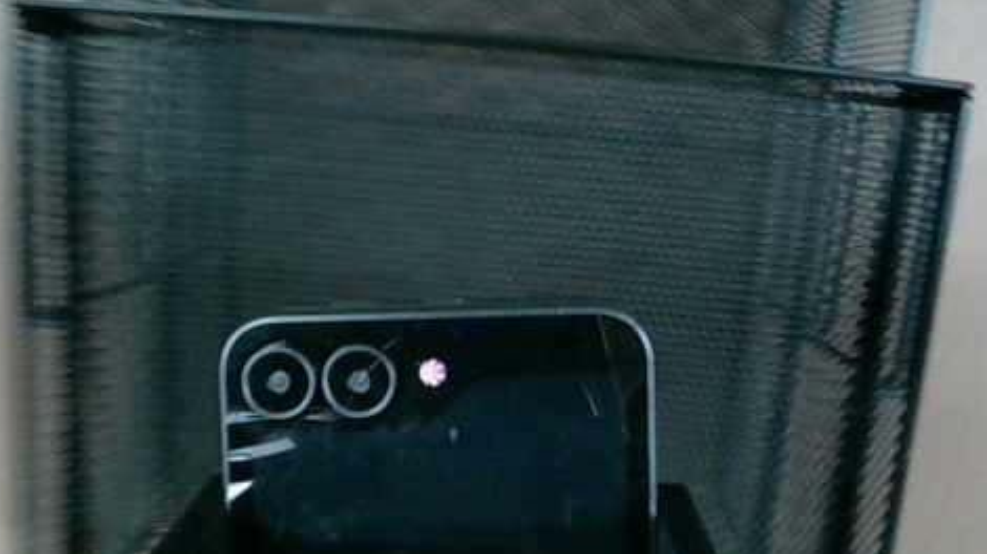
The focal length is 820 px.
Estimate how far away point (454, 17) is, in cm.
35.1
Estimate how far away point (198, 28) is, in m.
0.213
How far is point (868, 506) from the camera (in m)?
0.237
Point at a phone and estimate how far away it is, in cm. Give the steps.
Position in the image: (442, 487)
Opposite edges: (232, 519), (654, 510)
Apparent span = sqrt((654 - 232)^2 + (519 - 510)^2) = 422 px
True span: about 7.3 cm
Depth = focal length * true span / apparent span = 820 * 7.3 / 422 = 14.2 cm
